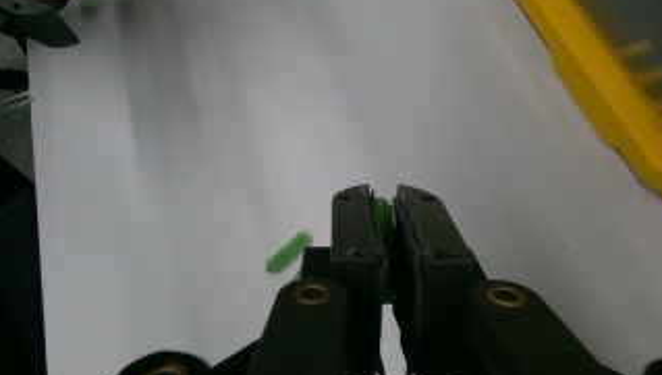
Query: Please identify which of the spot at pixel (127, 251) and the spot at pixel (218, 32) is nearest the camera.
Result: The spot at pixel (127, 251).
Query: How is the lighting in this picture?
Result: The lighting is rather dim, with soft shadows across the white surface.
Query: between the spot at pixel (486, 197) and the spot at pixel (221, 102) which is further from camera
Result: The spot at pixel (221, 102).
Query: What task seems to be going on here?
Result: Picking up small green sticks
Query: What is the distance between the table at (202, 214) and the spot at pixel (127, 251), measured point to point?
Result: 4.5cm.
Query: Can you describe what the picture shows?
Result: A black gripper holds a green piece over a white surface, with another green stick lying nearby and part of a yellow-edged container at the upper right.
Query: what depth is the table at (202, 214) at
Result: 24.1cm.
